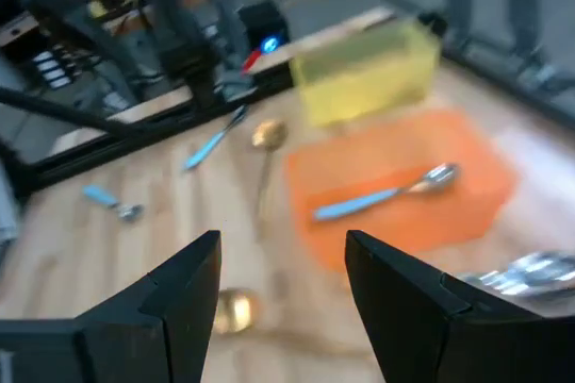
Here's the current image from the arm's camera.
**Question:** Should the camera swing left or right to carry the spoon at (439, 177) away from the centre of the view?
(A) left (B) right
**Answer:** (A)

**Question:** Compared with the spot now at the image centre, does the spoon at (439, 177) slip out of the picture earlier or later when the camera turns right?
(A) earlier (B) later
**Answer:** (B)

